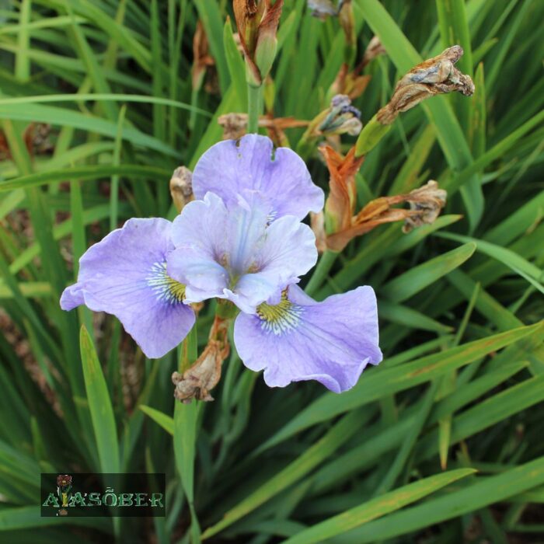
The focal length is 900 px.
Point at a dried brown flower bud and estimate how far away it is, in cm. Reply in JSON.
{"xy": [371, 210], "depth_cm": 30.9}
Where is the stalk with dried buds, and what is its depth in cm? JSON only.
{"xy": [416, 93], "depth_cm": 28.0}
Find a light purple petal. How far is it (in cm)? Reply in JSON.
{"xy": [312, 338], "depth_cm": 27.9}
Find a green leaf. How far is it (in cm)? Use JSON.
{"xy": [396, 381], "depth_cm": 34.6}
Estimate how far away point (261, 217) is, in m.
0.290
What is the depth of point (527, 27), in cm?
43.5
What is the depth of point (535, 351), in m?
0.339
